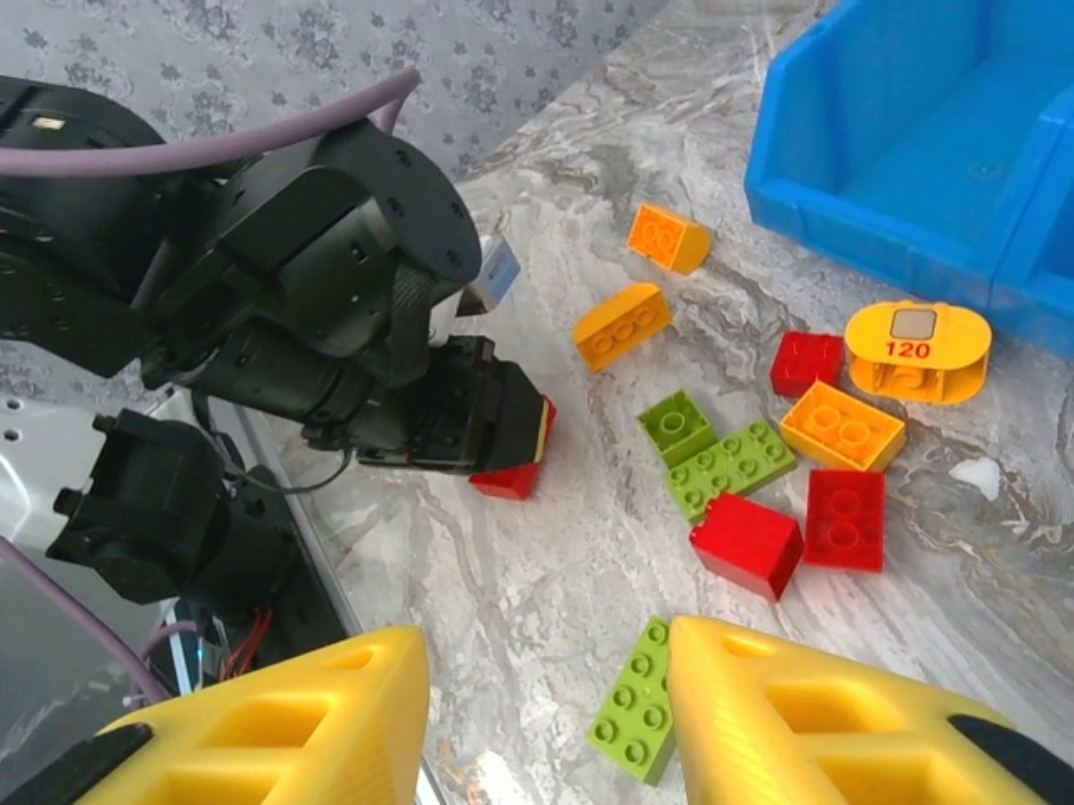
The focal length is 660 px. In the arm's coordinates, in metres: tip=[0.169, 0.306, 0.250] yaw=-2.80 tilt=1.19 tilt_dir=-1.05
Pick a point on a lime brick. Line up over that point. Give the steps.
Lime brick: pixel (631, 725)
Spot straight below the gripper: below the picture
Error right in the picture ~ -0.052 m
Error up in the picture ~ 0.044 m
Picture right, in the arm's axes = (cos(yaw), sin(yaw)) = (cos(-2.80), sin(-2.80)) = (-0.942, -0.335)
Picture up, in the arm's axes = (-sin(yaw), cos(yaw)) = (0.335, -0.942)
Move = error right * picture right + error up * picture up = -0.052 * (-0.942, -0.335) + 0.044 * (0.335, -0.942) = (0.064, -0.024) m
Target = tip + move = (0.169, 0.306) + (0.064, -0.024) = (0.233, 0.282) m
Length of the move = sqrt(0.064**2 + (-0.024)**2) = 0.068 m
Lined up before moving (within 0.02 m)? 0.068 >= 0.02, so no
